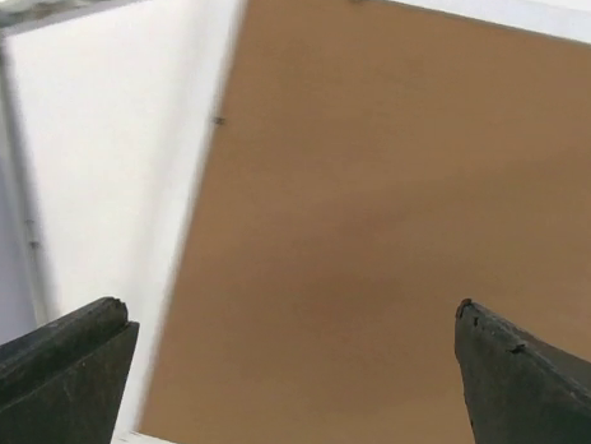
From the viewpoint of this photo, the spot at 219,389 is 38cm away.
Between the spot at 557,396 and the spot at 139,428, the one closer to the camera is the spot at 557,396.
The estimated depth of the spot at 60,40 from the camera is 41cm.
